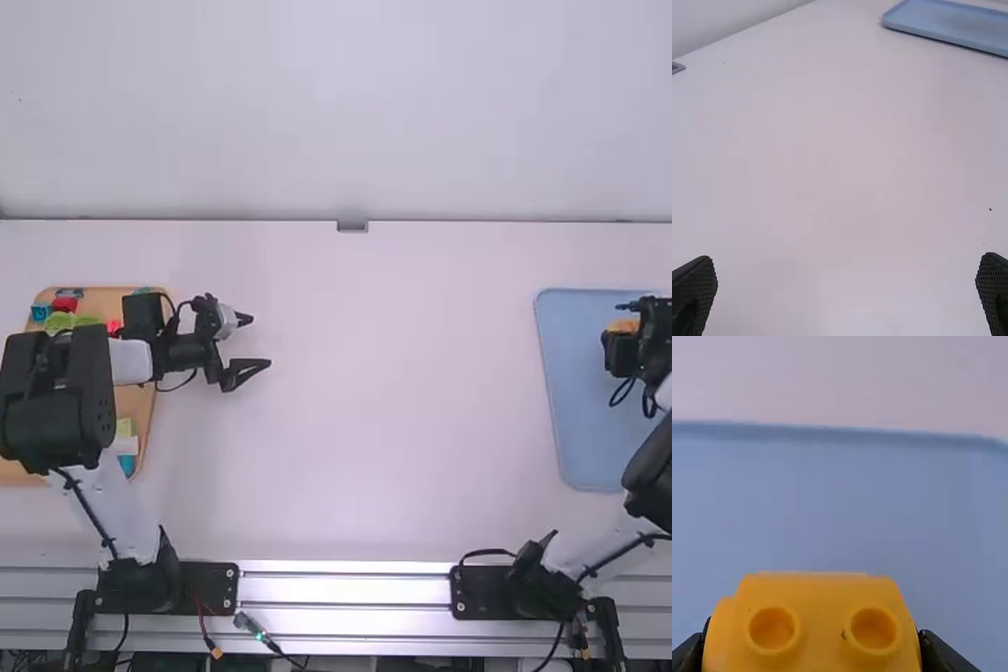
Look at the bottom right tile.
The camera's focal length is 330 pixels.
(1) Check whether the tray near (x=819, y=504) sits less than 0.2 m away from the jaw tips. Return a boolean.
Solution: true
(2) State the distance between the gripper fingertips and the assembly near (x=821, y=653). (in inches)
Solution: 1.1
